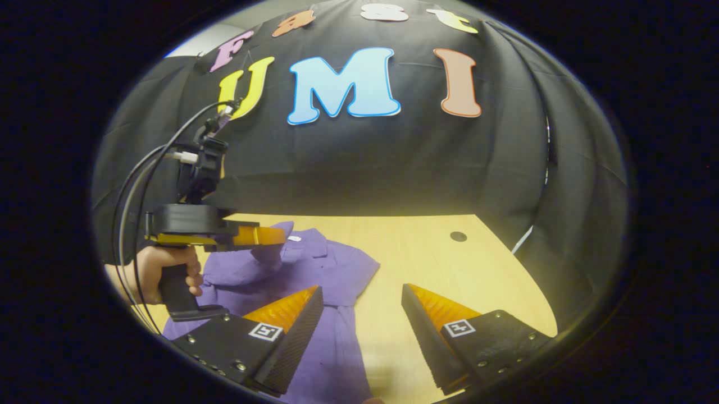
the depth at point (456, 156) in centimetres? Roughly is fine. 49 centimetres
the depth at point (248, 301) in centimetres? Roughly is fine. 25 centimetres
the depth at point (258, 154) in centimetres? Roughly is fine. 54 centimetres
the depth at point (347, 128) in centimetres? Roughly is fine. 48 centimetres
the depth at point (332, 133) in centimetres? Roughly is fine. 49 centimetres
